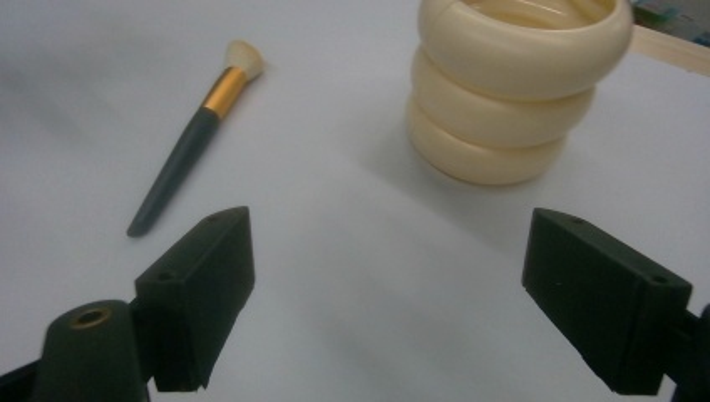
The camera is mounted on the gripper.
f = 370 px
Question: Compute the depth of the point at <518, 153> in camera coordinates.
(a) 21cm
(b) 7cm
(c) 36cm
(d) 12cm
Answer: a

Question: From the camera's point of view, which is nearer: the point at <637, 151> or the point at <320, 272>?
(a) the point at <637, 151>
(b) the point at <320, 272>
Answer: b

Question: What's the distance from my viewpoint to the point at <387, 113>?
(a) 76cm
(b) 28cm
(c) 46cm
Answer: b

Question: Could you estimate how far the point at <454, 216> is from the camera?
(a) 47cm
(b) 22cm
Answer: b

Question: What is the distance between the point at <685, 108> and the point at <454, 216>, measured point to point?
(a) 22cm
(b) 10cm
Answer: a

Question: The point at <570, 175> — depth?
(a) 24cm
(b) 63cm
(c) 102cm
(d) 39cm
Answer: a

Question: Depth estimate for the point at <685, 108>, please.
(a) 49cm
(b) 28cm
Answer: b

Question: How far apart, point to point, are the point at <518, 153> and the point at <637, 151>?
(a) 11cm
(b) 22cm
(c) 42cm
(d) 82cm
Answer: a

